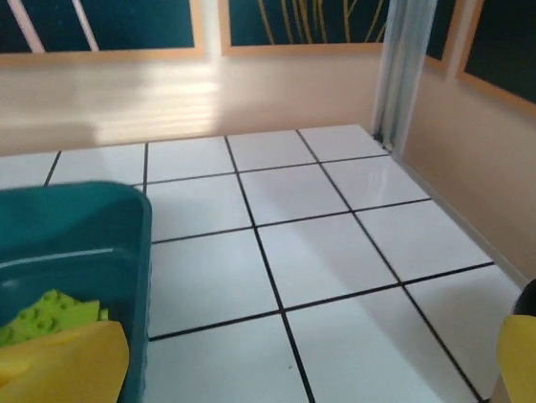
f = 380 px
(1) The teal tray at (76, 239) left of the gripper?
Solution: yes
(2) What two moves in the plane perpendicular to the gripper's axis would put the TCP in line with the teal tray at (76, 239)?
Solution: It's 18.1 cm left and 8.9 cm down.
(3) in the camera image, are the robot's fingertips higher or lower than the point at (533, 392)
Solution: In the camera image, the robot's fingertips appear higher than the point at (533, 392).
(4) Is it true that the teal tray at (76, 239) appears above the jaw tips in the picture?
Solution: Yes.
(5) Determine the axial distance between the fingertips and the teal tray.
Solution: 18.5 cm more.
